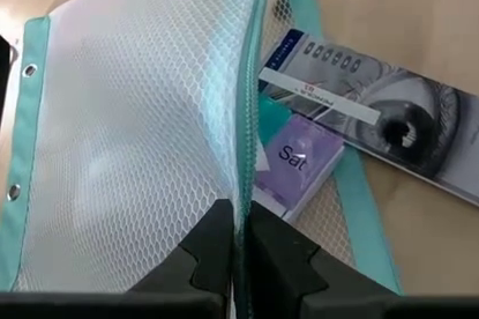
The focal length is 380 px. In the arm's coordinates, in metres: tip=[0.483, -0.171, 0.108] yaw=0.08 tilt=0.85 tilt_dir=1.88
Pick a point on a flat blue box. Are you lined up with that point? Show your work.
Flat blue box: pixel (432, 131)
Where the gripper would land if lowered straight down: (274, 273)
Gap right in the picture: about 0.094 m
Gap up in the picture: about 0.070 m
Picture right, in the arm's axes = (cos(yaw), sin(yaw)) = (cos(0.08), sin(0.08)) = (0.997, 0.080)
Picture up, in the arm's axes = (-sin(yaw), cos(yaw)) = (-0.080, 0.997)
Move = gap right * picture right + gap up * picture up = 0.094 * (0.997, 0.080) + 0.070 * (-0.080, 0.997) = (0.088, 0.077) m
Target = tip + move = (0.483, -0.171) + (0.088, 0.077) = (0.571, -0.094) m
Distance to move = sqrt(0.088^2 + 0.077^2) = 0.117 m
Lined up (within 0.02 m)? 0.117 >= 0.02, so no
